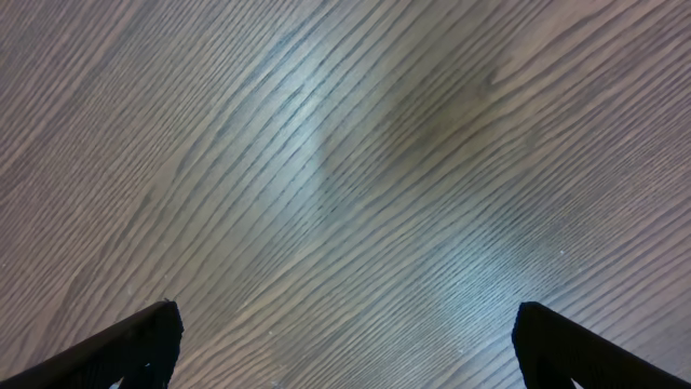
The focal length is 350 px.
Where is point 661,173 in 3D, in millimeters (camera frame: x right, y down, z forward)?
(229, -14, 249)

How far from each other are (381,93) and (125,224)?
231mm

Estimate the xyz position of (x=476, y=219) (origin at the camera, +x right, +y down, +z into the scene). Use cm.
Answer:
(10.2, 2.0, 26.6)

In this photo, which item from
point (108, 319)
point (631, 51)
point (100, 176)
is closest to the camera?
point (631, 51)

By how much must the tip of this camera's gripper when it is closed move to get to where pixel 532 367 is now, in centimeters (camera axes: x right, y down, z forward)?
(4.7, 0.8, -1.0)

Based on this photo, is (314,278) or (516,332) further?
(314,278)

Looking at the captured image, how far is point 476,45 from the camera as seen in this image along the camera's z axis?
0.772 feet

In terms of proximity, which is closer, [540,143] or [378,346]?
[540,143]

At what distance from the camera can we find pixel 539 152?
0.25m

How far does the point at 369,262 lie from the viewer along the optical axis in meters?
0.28

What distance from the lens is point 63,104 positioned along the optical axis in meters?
0.27

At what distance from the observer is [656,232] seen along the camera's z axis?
0.26m

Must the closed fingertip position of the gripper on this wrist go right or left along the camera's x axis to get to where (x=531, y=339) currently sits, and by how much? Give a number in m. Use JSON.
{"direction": "right", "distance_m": 0.047}

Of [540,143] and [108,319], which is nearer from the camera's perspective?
[540,143]

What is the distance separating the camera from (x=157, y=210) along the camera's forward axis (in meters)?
0.28

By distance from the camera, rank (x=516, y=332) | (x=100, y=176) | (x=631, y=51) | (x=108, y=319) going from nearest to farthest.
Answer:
(x=516, y=332), (x=631, y=51), (x=100, y=176), (x=108, y=319)

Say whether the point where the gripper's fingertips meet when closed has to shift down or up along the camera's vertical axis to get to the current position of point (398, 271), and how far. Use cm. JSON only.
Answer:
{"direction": "down", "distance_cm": 2.8}

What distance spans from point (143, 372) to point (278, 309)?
0.22m

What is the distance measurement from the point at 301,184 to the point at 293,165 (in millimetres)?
15

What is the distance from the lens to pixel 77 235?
0.962ft

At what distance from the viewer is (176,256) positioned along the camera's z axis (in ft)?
0.96

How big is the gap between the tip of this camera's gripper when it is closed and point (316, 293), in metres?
0.20

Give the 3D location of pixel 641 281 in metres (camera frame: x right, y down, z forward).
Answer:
(0.233, 0.069, 0.270)

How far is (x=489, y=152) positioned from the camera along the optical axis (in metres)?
0.25

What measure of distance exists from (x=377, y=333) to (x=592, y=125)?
228 mm

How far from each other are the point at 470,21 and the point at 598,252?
0.650ft

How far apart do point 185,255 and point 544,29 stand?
31.6 cm
